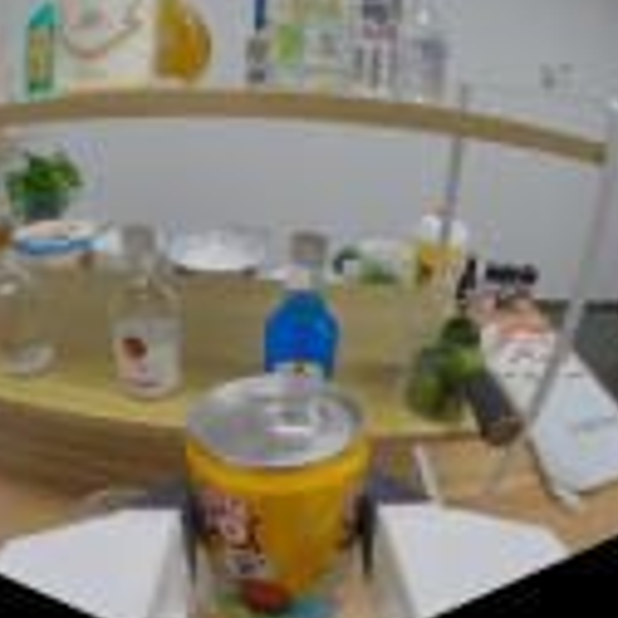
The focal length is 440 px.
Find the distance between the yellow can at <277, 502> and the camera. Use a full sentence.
The picture puts the yellow can at <277, 502> at a depth of 9.0 cm.
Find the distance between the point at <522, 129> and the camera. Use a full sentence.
The picture puts the point at <522, 129> at a depth of 15.5 cm.
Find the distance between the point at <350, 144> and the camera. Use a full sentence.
The picture puts the point at <350, 144> at a depth of 187.2 cm.
